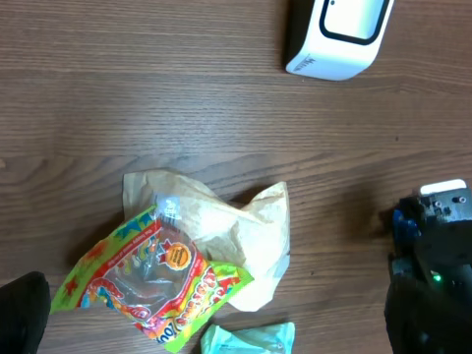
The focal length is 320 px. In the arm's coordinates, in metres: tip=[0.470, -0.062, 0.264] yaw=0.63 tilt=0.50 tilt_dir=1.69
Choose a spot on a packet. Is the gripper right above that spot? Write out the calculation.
Packet: at (145, 273)
Spot straight below the gripper: (153, 209)
Error right in the picture ≈ -0.008 m
Error up in the picture ≈ -0.059 m
Picture right, in the arm's axes = (cos(yaw), sin(yaw)) = (cos(0.63), sin(0.63)) = (0.808, 0.589)
Picture up, in the arm's axes = (-sin(yaw), cos(yaw)) = (-0.589, 0.808)
Move = error right × picture right + error up × picture up = -0.008 × (0.808, 0.589) + (-0.059) × (-0.589, 0.808) = (0.028, -0.052) m
Target = tip + move = (0.470, -0.062) + (0.028, -0.052) = (0.498, -0.114) m
Distance to move = √(0.028² + (-0.052)²) = 0.059 m
Lined up (within 0.02 m)? 0.059 ≥ 0.02, so no
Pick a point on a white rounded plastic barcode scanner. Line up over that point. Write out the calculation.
White rounded plastic barcode scanner: at (336, 28)
Spot straight below the gripper: (153, 209)
Error right in the picture ≈ 0.184 m
Error up in the picture ≈ 0.185 m
Picture right, in the arm's axes = (cos(yaw), sin(yaw)) = (cos(0.63), sin(0.63)) = (0.808, 0.589)
Picture up, in the arm's axes = (-sin(yaw), cos(yaw)) = (-0.589, 0.808)
Move = error right × picture right + error up × picture up = 0.184 × (0.808, 0.589) + 0.185 × (-0.589, 0.808) = (0.040, 0.258) m
Target = tip + move = (0.470, -0.062) + (0.040, 0.258) = (0.510, 0.196) m
Distance to move = √(0.040² + 0.258²) = 0.261 m
Already lined up (within 0.02 m)? 0.261 ≥ 0.02, so no
